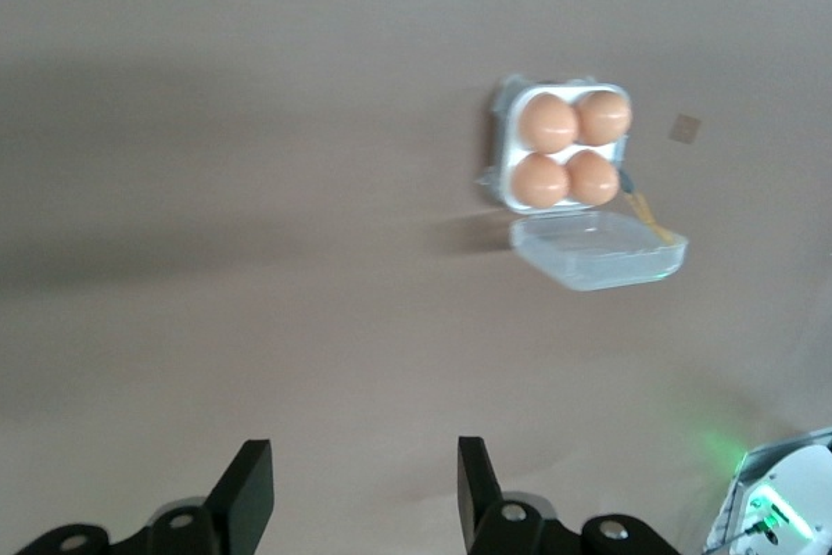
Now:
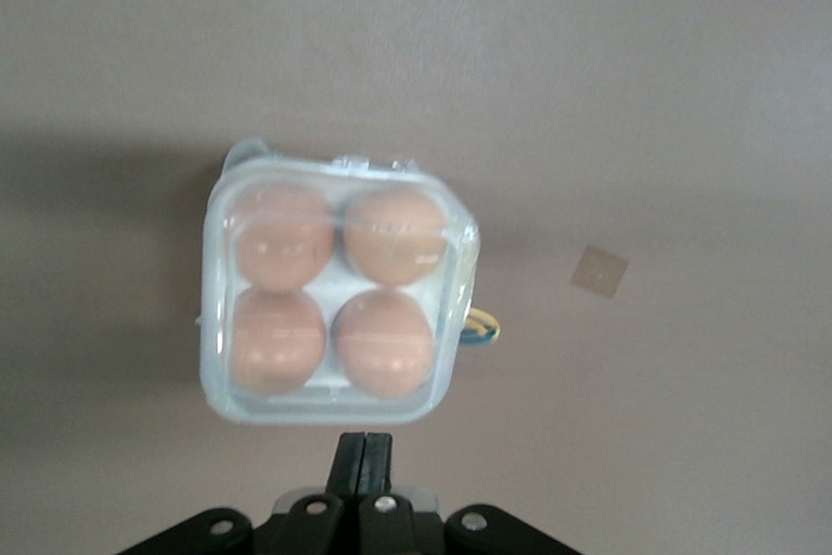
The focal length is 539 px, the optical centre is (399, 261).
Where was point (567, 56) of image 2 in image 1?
[674, 1]
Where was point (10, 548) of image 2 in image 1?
[378, 319]
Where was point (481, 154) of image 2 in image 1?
[625, 66]
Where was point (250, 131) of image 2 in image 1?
[509, 68]
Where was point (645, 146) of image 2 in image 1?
[714, 49]
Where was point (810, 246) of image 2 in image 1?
[806, 98]
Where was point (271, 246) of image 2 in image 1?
[545, 130]
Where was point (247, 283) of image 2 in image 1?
[525, 152]
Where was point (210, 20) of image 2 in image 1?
[494, 8]
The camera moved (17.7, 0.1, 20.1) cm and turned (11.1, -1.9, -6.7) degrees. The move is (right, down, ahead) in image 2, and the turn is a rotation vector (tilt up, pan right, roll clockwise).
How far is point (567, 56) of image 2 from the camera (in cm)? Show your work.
Match in image 1: (674, 1)
Lens distortion: small
Without the rotation = (674, 1) rotated by (-11.1, 1.9, 6.7) degrees = (700, 149)
Disparity in x = 700 - 567 = 133 px
Pixels from centre = 700 - 399 = 301 px
Depth = (focal length · move right - pixels from centre · move ahead) / disparity = (539 · 17.7 - 301 · 20.1) / 133 = (9540.3 - 6050.1) / 133 = 3490.2 / 133 = 26.2 cm
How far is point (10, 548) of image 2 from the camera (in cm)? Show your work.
Match in image 1: (378, 319)
Lens distortion: small
Without the rotation = (378, 319) rotated by (-11.1, 1.9, 6.7) degrees = (382, 426)
Disparity in x = 382 - 10 = 372 px
Pixels from centre = 382 - 399 = -17 px
Depth = (focal length · move right - pixels from centre · move ahead) / disparity = (539 · 17.7 - (-17) · 20.1) / 372 = (9540.3 - (-341.7)) / 372 = 9882 / 372 = 26.6 cm
